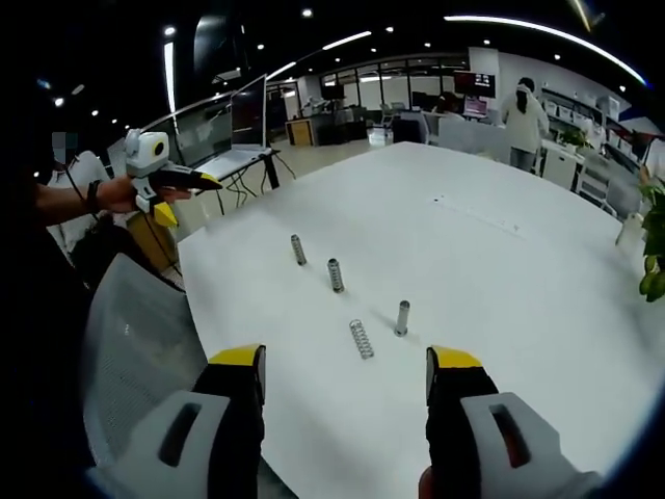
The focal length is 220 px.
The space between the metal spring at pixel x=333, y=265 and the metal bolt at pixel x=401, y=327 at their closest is 101 mm.
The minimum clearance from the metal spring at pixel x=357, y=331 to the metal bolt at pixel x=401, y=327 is 34 mm.
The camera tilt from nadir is 52 deg.
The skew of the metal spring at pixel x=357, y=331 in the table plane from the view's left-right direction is 75 deg.
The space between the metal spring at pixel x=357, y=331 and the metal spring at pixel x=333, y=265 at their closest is 58 mm.
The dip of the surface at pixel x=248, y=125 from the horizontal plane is 78 deg.
